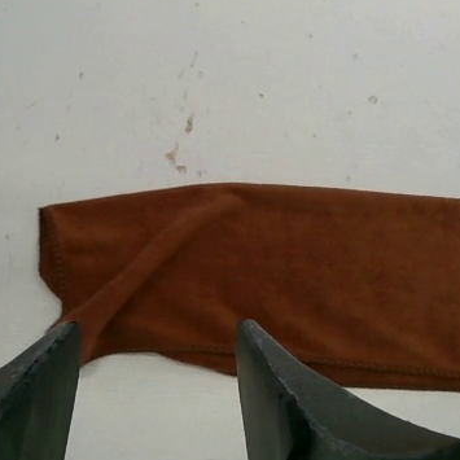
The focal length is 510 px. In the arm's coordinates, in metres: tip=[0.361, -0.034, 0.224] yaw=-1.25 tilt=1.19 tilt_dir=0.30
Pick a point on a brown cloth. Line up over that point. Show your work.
Brown cloth: pixel (390, 292)
Where the gripper would land: (158, 386)
Gap right in the picture ≈ 0.172 m
Gap up in the picture ≈ 0.067 m
Picture right, in the arm's axes = (cos(yaw), sin(yaw)) = (cos(-1.25), sin(-1.25)) = (0.315, -0.949)
Picture up, in the arm's axes = (-sin(yaw), cos(yaw)) = (0.949, 0.315)
Move = gap right × picture right + gap up × picture up = 0.172 × (0.315, -0.949) + 0.067 × (0.949, 0.315) = (0.118, -0.142) m
New position = tip + move = (0.361, -0.034) + (0.118, -0.142) = (0.479, -0.176) m
Length of the move = √(0.118² + (-0.142)²) = 0.185 m
Lined up already (within 0.02 m)? 0.185 ≥ 0.02, so no
